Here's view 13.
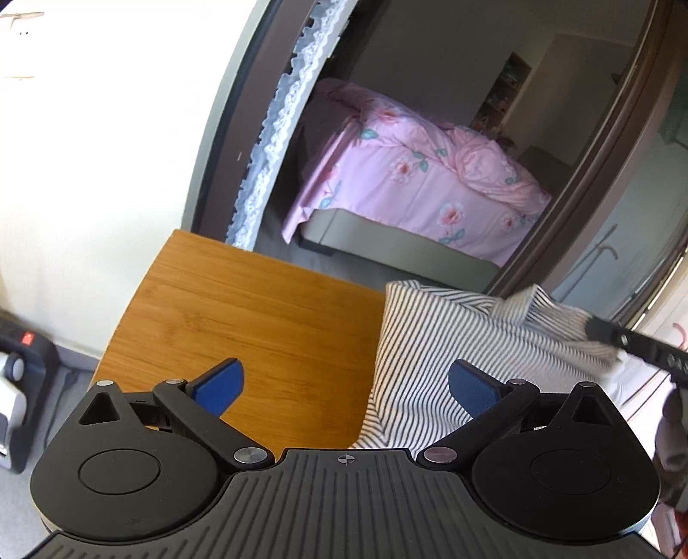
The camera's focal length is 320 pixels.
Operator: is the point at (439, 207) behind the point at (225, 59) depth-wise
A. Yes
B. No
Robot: A
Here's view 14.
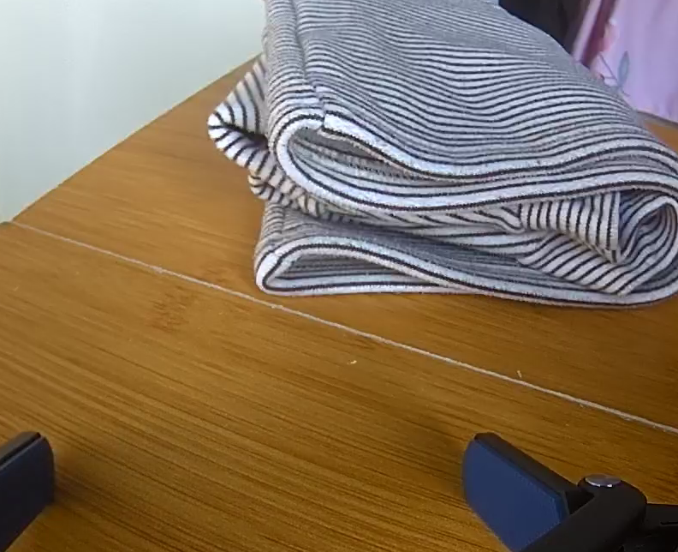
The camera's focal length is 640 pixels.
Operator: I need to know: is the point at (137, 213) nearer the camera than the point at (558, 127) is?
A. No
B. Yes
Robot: A
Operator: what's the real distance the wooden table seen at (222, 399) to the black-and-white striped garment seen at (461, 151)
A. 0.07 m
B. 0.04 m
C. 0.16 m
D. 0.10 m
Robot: D
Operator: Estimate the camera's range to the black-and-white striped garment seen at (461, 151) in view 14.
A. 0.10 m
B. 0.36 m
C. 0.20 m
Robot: C
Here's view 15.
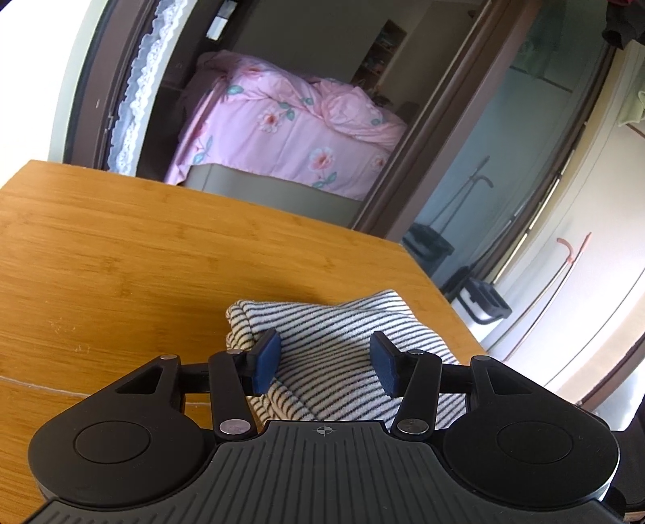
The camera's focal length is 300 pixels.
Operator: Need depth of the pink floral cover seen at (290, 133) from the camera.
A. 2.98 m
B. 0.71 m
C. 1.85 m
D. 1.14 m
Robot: D
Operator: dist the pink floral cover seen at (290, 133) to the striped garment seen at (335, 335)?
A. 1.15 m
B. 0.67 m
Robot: A
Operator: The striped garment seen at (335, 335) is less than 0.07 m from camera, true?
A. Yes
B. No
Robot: B
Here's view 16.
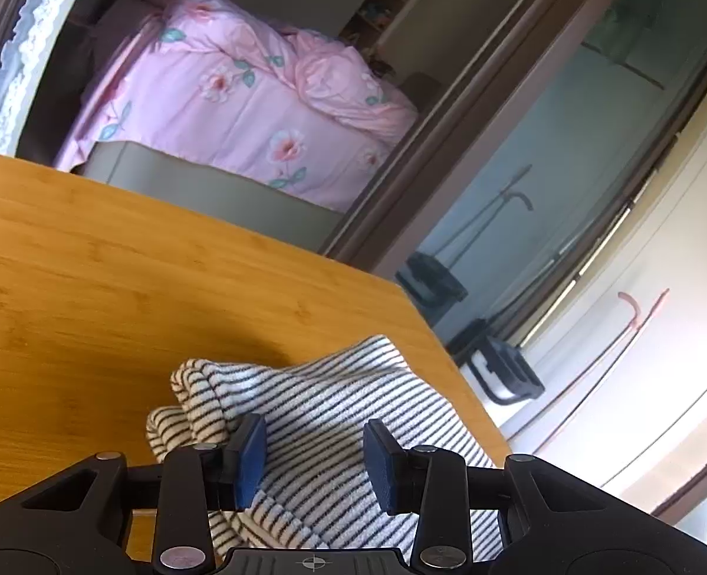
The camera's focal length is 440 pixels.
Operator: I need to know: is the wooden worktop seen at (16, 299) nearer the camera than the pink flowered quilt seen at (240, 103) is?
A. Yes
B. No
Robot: A
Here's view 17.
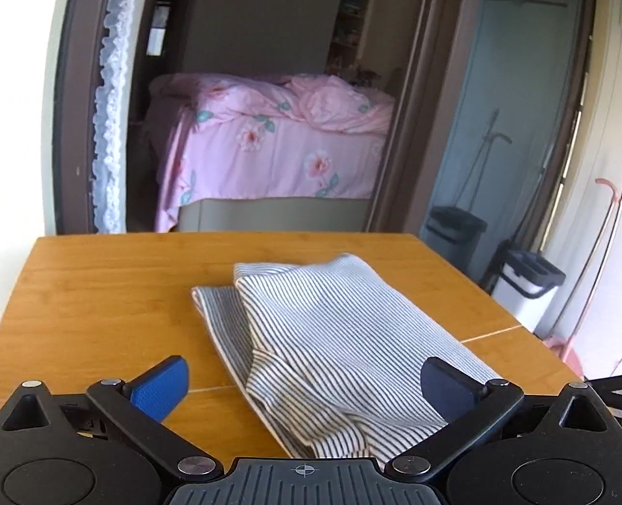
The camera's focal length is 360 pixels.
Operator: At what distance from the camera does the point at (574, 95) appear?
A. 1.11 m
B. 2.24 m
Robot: A
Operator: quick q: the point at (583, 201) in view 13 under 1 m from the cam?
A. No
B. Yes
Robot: B
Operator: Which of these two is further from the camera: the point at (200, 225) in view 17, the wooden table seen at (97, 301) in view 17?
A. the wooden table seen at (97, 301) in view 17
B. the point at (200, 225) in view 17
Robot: B
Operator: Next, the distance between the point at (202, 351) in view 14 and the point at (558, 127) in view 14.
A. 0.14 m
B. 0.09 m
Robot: A
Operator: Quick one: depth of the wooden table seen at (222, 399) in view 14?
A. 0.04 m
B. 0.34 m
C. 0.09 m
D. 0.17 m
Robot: D
